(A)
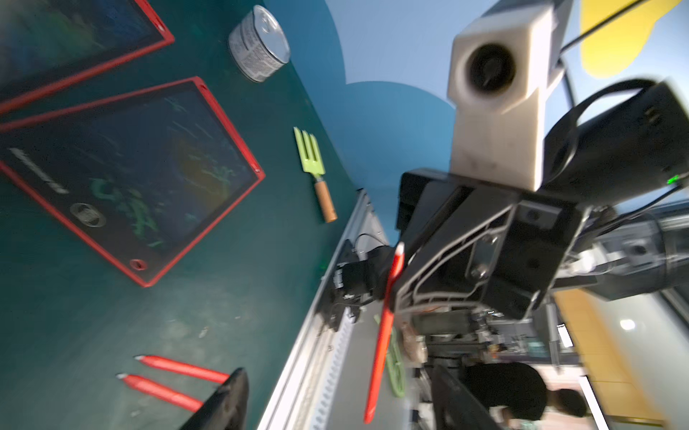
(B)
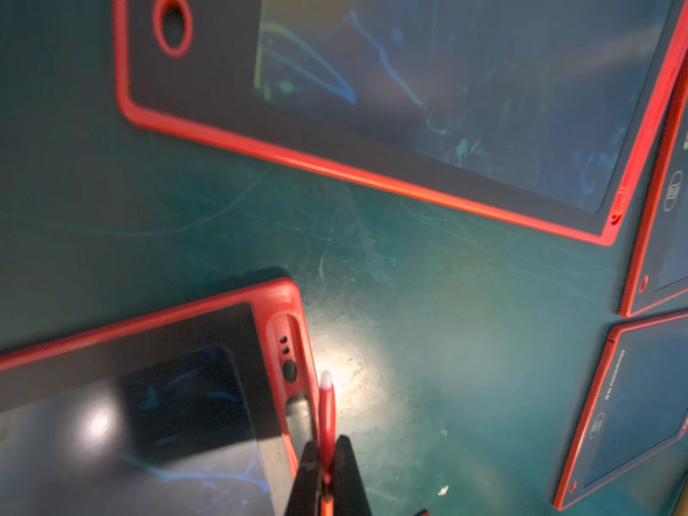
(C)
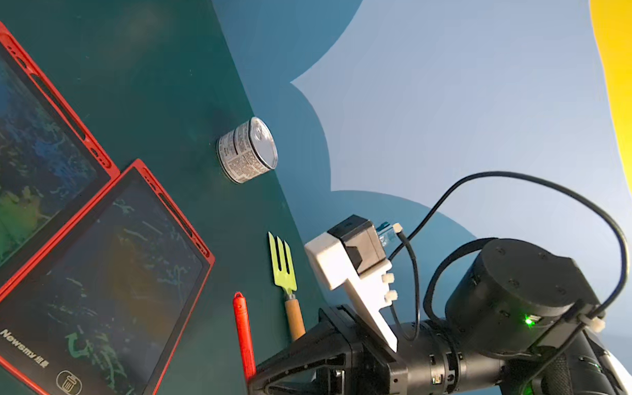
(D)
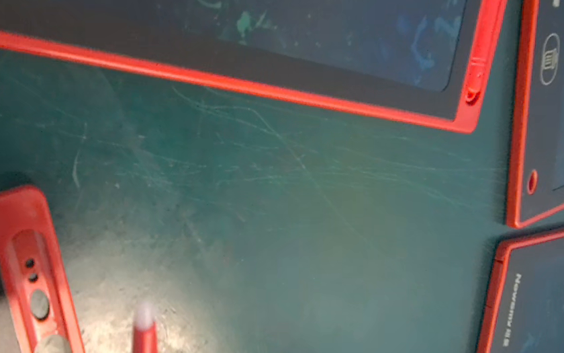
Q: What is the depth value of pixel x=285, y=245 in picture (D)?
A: It's roughly 16.5 cm from the lens.
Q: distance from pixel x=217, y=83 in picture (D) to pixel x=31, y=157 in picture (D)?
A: Just about 5.6 cm.
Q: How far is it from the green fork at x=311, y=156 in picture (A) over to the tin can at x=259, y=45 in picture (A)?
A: I'd say 18.9 cm.
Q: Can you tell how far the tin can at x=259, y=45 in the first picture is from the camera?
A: Around 34.8 cm.
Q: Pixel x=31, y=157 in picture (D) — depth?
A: It's 10.1 cm away.
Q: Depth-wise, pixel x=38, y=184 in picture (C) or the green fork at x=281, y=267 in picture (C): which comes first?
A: Pixel x=38, y=184 in picture (C), by the look of it.
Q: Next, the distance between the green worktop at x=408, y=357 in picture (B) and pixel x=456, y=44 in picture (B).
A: That's roughly 10.4 cm.
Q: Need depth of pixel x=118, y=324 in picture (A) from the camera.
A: Depth: 20.3 cm.
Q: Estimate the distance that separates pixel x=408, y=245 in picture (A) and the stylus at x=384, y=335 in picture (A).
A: It's about 4.6 cm.
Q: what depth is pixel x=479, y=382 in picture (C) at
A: Roughly 27.6 cm.
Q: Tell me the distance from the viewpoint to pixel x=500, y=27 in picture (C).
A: The camera is 60.3 cm from pixel x=500, y=27 in picture (C).
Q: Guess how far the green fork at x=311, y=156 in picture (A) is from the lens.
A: Roughly 49.1 cm.
